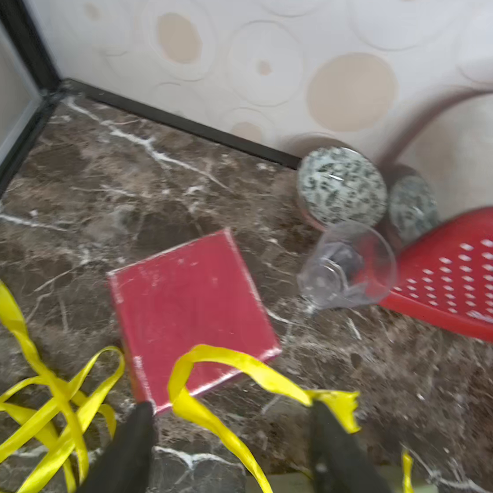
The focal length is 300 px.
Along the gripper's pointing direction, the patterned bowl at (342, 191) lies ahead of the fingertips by 34.6 cm.
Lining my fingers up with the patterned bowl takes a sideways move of 16.1 cm to the right.
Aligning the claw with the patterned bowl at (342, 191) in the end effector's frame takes 16.1 cm to the right and 3.1 cm down.
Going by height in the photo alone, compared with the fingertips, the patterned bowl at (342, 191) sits higher.
